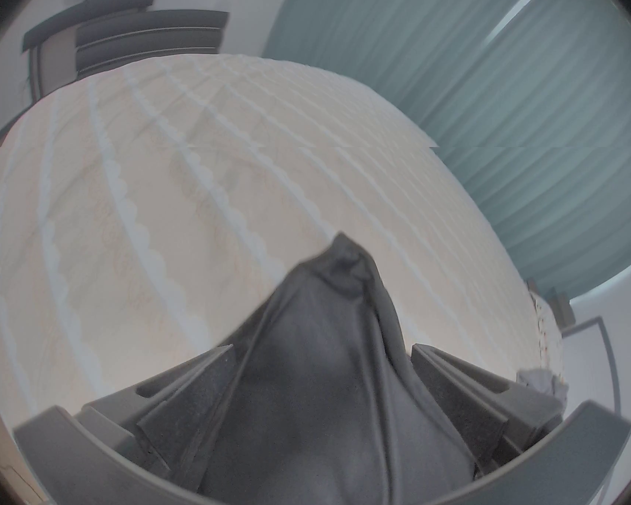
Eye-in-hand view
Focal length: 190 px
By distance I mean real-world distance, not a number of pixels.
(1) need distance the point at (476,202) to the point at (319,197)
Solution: 1.36 metres
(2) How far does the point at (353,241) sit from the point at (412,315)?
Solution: 0.11 metres
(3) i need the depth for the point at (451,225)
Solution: 0.41 metres
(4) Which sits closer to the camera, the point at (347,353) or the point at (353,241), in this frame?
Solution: the point at (347,353)
